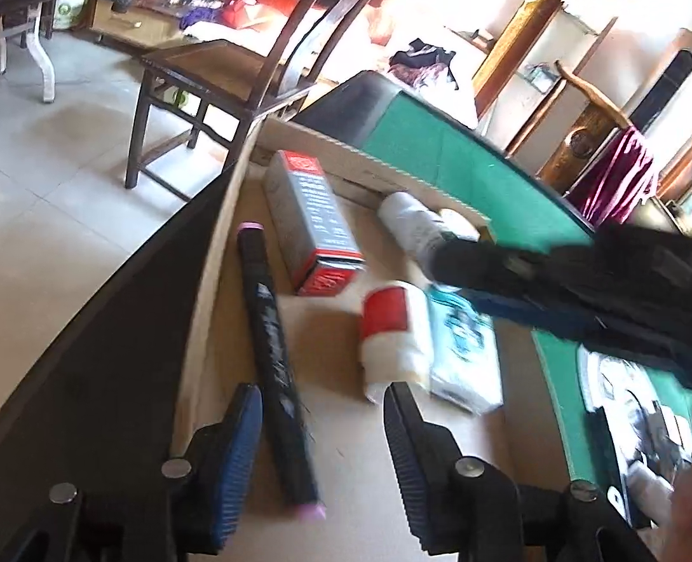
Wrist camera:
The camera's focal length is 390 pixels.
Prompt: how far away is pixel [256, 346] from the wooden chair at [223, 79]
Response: Somewhere around 100.2 centimetres.

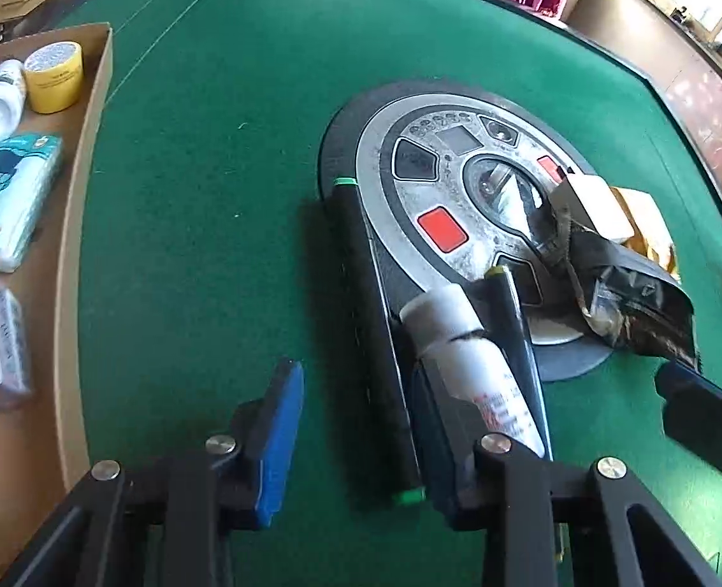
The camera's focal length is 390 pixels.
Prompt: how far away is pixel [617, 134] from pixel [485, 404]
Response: Somewhere around 36.4 centimetres.

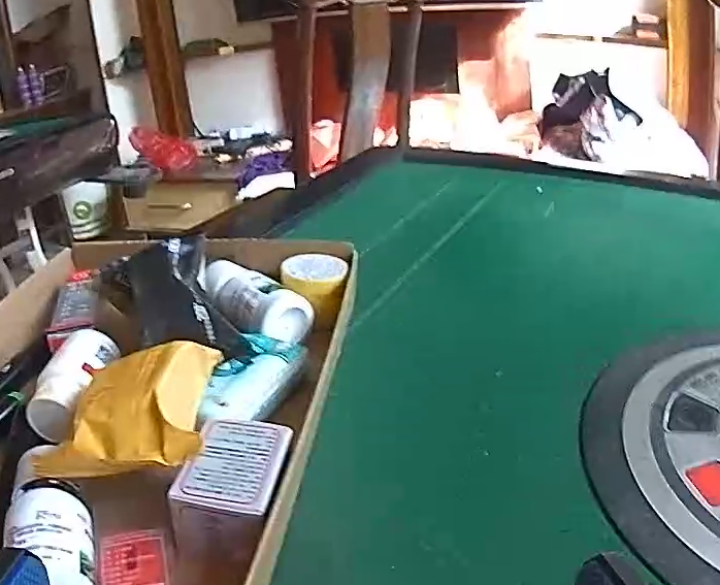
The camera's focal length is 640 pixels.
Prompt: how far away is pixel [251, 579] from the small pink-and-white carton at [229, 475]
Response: Somewhere around 4.4 centimetres.

